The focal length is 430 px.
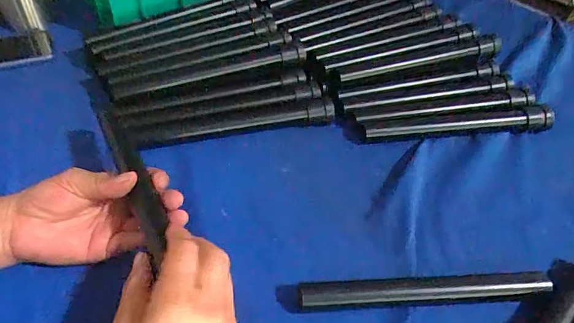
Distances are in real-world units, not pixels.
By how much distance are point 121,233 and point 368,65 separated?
381 millimetres

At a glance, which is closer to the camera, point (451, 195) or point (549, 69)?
point (451, 195)

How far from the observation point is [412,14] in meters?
0.670

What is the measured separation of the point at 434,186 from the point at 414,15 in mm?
321

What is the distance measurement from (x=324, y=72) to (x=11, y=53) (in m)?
0.473

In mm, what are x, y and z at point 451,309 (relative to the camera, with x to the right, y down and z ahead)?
(142, 128, 370)

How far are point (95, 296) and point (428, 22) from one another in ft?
1.952

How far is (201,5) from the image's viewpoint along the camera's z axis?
0.650 metres

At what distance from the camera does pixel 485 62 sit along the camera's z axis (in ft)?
2.024

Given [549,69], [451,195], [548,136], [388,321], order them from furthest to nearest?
[549,69], [548,136], [451,195], [388,321]

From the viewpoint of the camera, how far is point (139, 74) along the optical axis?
1.782 ft

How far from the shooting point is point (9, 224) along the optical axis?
0.360m

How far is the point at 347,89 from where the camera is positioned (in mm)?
568

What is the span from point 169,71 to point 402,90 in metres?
0.308

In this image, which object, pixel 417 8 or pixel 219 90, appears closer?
pixel 219 90

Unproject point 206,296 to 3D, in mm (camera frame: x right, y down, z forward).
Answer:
(-53, 89, 283)

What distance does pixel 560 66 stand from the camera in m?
0.676

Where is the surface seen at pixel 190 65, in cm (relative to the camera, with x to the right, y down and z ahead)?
(-12.6, -12.5, 55.7)

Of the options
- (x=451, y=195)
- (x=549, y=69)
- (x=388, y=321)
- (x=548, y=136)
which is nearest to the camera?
(x=388, y=321)

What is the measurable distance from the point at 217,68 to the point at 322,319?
33.2 cm

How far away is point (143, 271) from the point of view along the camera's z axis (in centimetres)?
30.6

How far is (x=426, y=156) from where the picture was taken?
19.84 inches

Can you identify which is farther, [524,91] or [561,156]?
[524,91]
